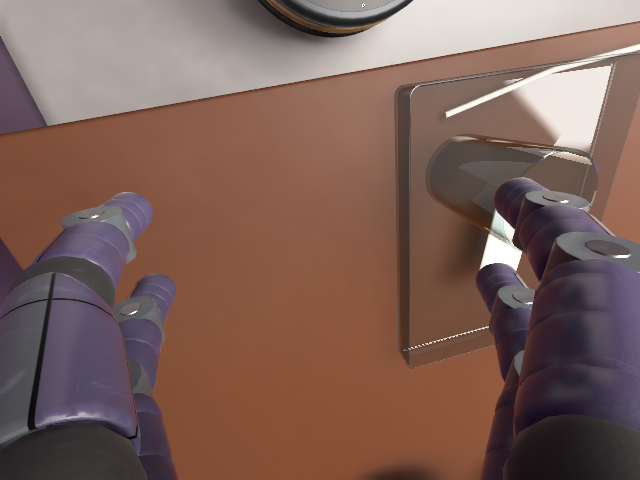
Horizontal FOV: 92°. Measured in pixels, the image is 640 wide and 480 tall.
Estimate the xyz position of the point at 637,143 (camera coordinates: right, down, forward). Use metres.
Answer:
(0.523, -0.159, 0.513)

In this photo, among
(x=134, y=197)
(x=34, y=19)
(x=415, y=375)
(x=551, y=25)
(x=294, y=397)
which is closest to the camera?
(x=134, y=197)

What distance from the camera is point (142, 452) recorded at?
0.268 feet

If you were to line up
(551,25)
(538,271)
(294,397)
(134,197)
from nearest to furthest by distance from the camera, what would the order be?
(538,271) → (134,197) → (294,397) → (551,25)

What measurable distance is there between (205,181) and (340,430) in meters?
0.577

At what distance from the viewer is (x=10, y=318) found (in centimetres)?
6.1

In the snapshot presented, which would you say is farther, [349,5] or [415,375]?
[349,5]

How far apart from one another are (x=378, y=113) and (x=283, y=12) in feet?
1.983

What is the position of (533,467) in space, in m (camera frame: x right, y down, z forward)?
(0.027, 0.028, 0.039)

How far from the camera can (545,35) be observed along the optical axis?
114.7 centimetres

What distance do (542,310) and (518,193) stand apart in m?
0.076

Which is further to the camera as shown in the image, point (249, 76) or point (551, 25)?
point (551, 25)

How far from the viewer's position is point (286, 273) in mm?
470

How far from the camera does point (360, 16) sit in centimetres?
76.8

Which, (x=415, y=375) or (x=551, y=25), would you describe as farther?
(x=551, y=25)

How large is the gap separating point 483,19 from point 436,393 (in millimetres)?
1208

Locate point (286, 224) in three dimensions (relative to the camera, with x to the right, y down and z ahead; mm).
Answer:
(-47, -22, 437)

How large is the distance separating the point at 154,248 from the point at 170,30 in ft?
2.693

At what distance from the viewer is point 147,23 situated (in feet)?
2.906

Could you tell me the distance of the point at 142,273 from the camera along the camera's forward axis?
42.1 cm

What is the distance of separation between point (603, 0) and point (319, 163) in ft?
4.880

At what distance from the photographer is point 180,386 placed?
20.29 inches

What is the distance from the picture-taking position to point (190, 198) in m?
0.393
